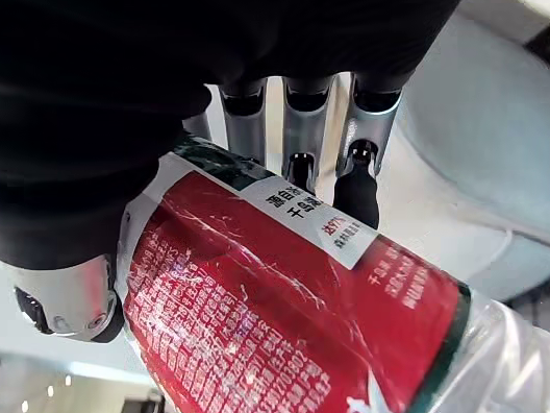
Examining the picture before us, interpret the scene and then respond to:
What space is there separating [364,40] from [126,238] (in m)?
0.090

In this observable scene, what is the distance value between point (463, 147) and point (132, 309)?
45.1 cm

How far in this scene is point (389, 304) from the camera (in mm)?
71

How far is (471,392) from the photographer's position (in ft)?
0.199

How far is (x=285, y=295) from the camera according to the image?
0.072 m

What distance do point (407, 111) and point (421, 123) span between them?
0.92 inches

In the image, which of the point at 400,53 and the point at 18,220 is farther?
the point at 400,53

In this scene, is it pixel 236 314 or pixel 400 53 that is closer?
pixel 236 314

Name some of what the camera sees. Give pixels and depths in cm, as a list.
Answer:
- shiny red label (269, 334): 6.8 cm

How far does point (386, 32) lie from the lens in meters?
0.099

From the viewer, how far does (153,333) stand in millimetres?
79

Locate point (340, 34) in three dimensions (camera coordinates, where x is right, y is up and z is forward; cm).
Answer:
(1.8, 4.9, 9.6)

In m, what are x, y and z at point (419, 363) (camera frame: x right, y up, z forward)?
(0.029, -0.031, 0.063)

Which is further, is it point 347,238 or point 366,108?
point 366,108

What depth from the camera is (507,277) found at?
45.9cm

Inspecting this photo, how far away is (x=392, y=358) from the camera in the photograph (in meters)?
0.063

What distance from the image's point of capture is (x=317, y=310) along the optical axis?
0.228 ft

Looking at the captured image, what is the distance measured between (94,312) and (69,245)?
0.110 ft
